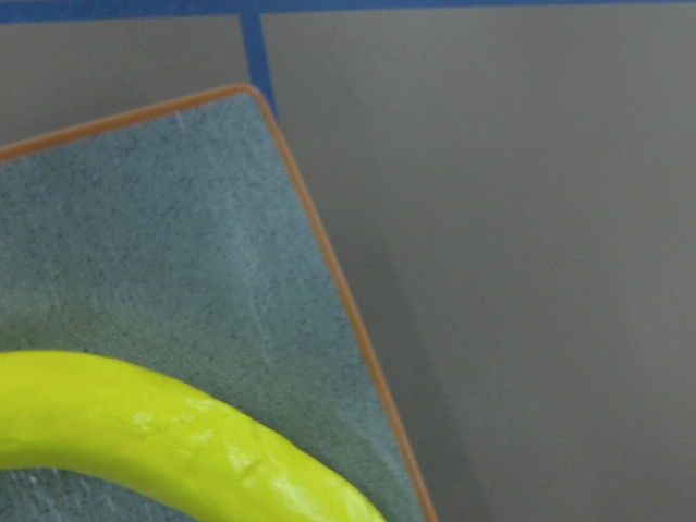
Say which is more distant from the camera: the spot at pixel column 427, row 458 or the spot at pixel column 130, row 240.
For the spot at pixel column 427, row 458 versus the spot at pixel column 130, row 240, the deeper object is the spot at pixel column 427, row 458.
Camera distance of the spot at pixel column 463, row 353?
From the lens, the spot at pixel column 463, row 353 is about 26.6 centimetres away.
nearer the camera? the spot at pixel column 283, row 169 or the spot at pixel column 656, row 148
The spot at pixel column 283, row 169 and the spot at pixel column 656, row 148 differ in depth, and the closer of them is the spot at pixel column 283, row 169.
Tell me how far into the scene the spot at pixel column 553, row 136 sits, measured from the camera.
The distance from the camera to the spot at pixel column 553, row 136 is 29.4 centimetres.
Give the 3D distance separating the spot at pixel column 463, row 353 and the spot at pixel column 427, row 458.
The vector from the spot at pixel column 463, row 353 to the spot at pixel column 427, row 458 has a length of 5.6 centimetres.
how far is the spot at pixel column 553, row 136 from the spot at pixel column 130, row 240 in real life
The 3D distance between the spot at pixel column 130, row 240 and the spot at pixel column 553, row 136 comes to 23.6 centimetres.
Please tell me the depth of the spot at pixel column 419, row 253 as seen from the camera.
The depth at the spot at pixel column 419, row 253 is 26.4 centimetres.
